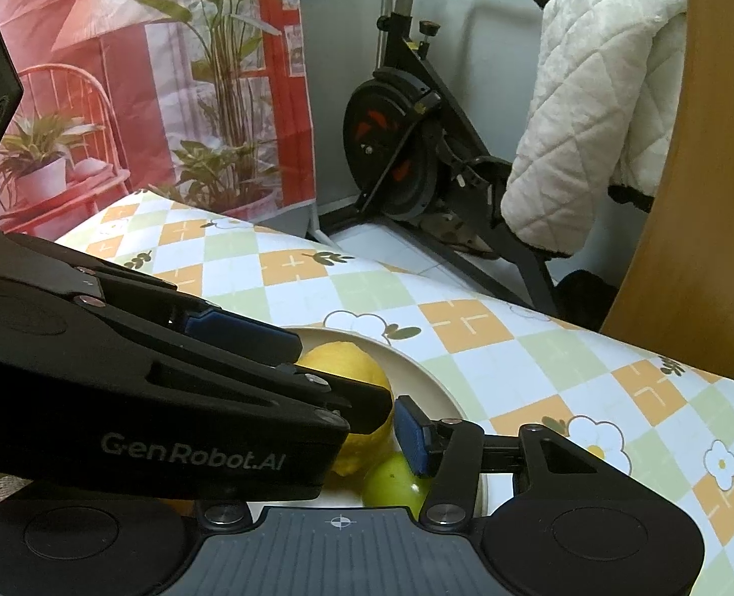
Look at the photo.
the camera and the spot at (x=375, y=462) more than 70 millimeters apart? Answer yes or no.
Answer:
yes
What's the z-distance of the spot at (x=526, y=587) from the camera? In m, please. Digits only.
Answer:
0.036
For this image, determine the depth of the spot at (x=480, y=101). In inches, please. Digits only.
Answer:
42.0
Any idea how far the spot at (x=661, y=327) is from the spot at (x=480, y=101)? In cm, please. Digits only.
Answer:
99.1
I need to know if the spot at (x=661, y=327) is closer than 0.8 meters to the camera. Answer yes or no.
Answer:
yes
